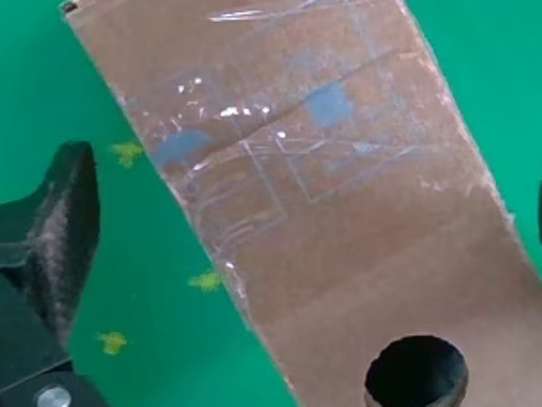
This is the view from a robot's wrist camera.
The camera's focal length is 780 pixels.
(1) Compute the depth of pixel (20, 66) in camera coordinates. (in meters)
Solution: 0.341 m
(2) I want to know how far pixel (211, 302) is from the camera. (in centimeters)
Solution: 38.7 cm
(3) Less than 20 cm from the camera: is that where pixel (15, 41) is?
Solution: no
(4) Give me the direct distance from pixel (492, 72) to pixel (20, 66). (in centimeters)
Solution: 22.4 cm
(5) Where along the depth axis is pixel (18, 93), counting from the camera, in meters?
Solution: 0.345 m
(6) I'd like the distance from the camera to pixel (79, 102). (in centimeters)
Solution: 35.0 cm
